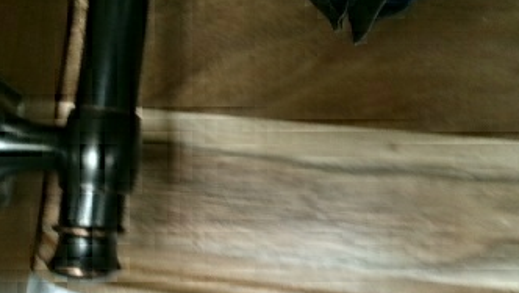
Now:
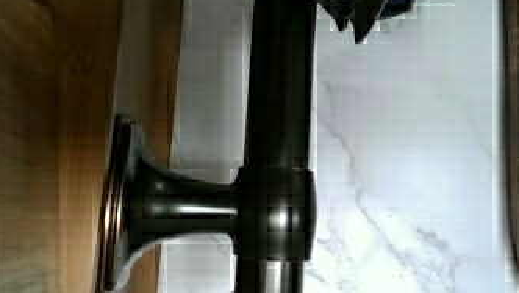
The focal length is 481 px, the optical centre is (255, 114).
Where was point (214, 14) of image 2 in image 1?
out of view
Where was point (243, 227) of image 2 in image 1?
moved
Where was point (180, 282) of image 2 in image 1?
out of view
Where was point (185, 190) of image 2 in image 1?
moved
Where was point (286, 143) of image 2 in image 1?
moved
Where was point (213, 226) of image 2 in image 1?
moved
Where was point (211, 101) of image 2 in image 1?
out of view
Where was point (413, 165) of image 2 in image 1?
out of view
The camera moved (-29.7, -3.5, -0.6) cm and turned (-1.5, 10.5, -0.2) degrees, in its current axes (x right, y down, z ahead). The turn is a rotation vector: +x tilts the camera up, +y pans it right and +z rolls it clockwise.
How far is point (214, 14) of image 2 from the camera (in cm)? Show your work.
In image 1: out of view, so can't triangulate
Estimated depth ≈ 23.6 cm
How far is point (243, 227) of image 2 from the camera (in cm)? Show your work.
In image 1: it moved, so can't triangulate
Estimated depth ≈ 12.2 cm
